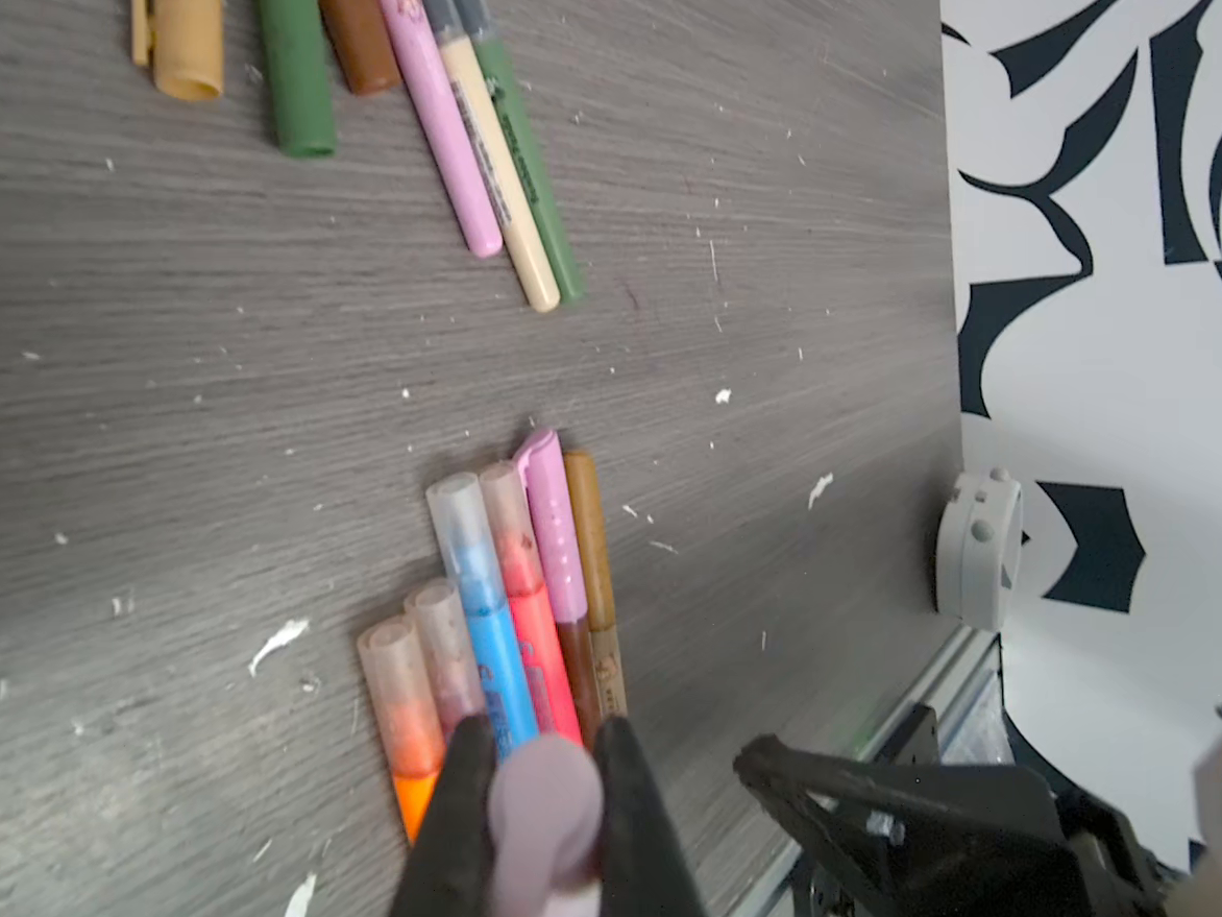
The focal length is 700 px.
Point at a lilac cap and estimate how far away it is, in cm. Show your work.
Location: (536, 461)
Endpoints: (531, 435), (578, 621)
Size in the image = √((578 − 531)² + (621 − 435)²) = 192 px
Actual size ≈ 5.9 cm
Depth = focal length × actual size ÷ size in the image = 700 × 5.9 ÷ 192 = 21.5 cm
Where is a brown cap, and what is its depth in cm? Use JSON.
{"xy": [348, 1], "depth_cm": 17.8}
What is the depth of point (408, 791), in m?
0.18
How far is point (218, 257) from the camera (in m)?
0.16
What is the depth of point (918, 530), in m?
0.50
